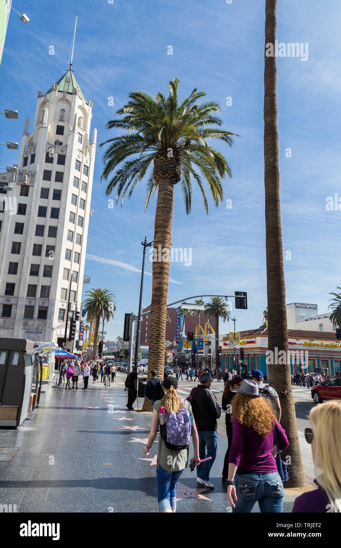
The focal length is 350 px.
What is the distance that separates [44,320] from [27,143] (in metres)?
26.6

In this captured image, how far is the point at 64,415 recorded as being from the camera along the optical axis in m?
12.7

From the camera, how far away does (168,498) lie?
148 inches

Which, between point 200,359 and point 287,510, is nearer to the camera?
point 287,510

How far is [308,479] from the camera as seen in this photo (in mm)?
6766

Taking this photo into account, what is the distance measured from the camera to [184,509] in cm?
485

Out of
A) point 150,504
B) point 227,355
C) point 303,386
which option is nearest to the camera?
point 150,504

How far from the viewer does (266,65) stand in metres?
8.51

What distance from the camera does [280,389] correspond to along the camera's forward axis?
661cm

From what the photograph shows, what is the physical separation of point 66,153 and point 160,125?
129ft

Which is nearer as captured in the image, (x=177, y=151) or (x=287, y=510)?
(x=287, y=510)

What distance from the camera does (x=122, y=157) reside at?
56.4 ft

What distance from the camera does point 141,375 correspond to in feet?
110

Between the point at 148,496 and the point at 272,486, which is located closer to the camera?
the point at 272,486

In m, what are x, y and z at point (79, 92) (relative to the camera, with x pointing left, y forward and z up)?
(13.95, 54.00, 27.92)

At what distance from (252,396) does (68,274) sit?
47.2 m

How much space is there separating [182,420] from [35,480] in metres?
3.38

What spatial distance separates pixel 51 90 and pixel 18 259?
86.8ft

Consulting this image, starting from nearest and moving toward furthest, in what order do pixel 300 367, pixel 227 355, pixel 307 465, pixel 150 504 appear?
1. pixel 150 504
2. pixel 307 465
3. pixel 300 367
4. pixel 227 355

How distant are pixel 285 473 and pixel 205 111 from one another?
1602 centimetres

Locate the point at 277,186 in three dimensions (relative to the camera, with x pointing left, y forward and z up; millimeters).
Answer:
(-2373, 7828, 1952)

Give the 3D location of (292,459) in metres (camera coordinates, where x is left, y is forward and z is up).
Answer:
(-2.18, 6.29, -3.31)
